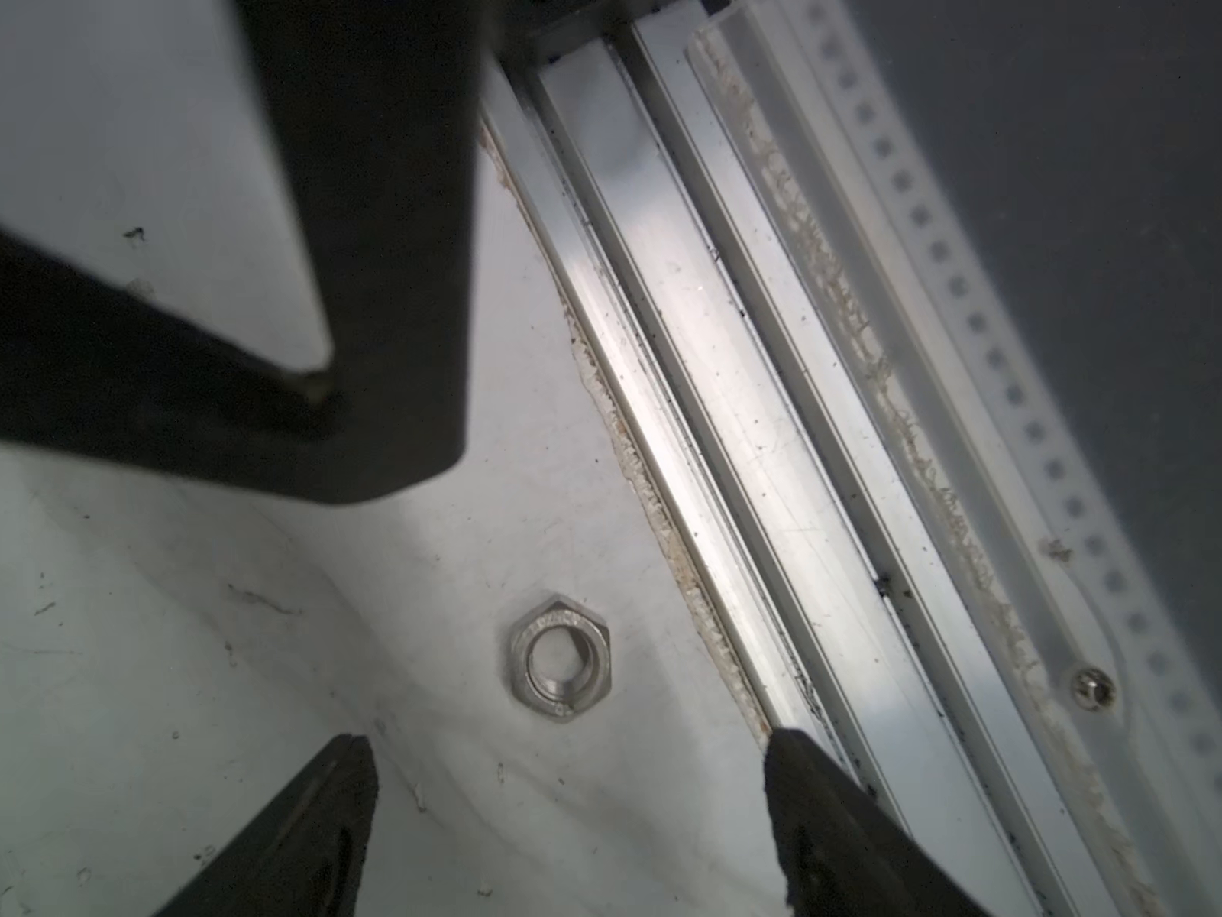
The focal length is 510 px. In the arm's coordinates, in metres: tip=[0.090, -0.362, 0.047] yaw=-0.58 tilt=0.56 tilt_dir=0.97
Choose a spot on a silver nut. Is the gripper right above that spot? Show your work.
Silver nut: pixel (557, 698)
Spot straight below the gripper: (545, 685)
Gap right in the picture: about 0.003 m
Gap up in the picture: about -0.003 m
Picture right, in the arm's axes = (cos(yaw), sin(yaw)) = (cos(-0.58), sin(-0.58)) = (0.836, -0.548)
Picture up, in the arm's axes = (-sin(yaw), cos(yaw)) = (0.548, 0.836)
Move = gap right * picture right + gap up * picture up = 0.003 * (0.836, -0.548) + (-0.003) * (0.548, 0.836) = (0.001, -0.004) m
New position = tip + move = (0.090, -0.362) + (0.001, -0.004) = (0.091, -0.366) m
Length of the move = sqrt(0.001^2 + (-0.004)^2) = 0.004 m
Lined up (within 0.02 m)? 0.004 < 0.02, so yes
